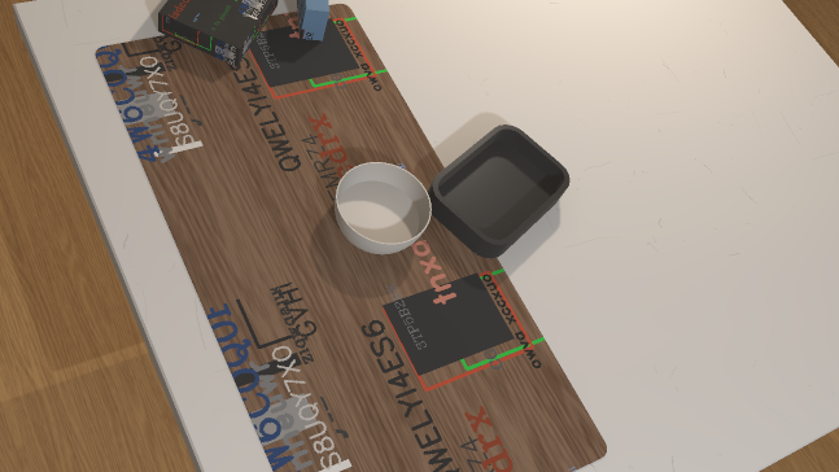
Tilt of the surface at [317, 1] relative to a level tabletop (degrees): 0°
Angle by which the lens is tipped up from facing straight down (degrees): 36°
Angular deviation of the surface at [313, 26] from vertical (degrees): 0°
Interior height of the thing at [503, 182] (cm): 2 cm
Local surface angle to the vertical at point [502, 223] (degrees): 90°
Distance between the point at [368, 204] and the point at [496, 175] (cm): 15 cm
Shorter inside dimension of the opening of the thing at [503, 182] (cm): 9 cm
